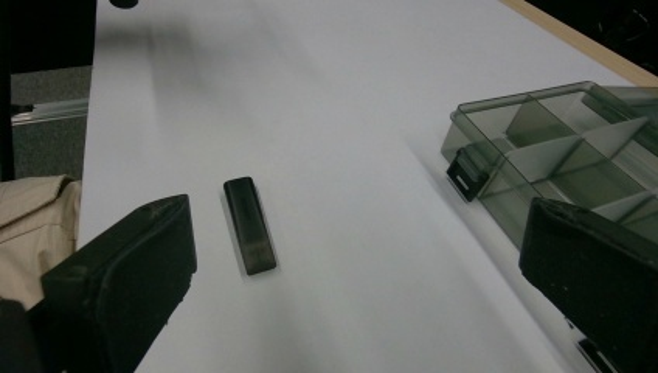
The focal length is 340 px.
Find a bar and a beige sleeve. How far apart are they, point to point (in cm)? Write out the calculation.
Bar: at (250, 226), depth ≈ 19.1 cm
Beige sleeve: at (31, 226), depth ≈ 25.3 cm
Gap in the image plane ≈ 18.1 cm
Depth gap = 25.3 − 19.1 = 6.2 cm
Distance = √(gap in the image plane² + depth gap²) = √(18.1² + 6.2²) = 19.1 cm
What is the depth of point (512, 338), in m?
0.17
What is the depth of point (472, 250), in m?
0.20
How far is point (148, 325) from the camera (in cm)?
6.5
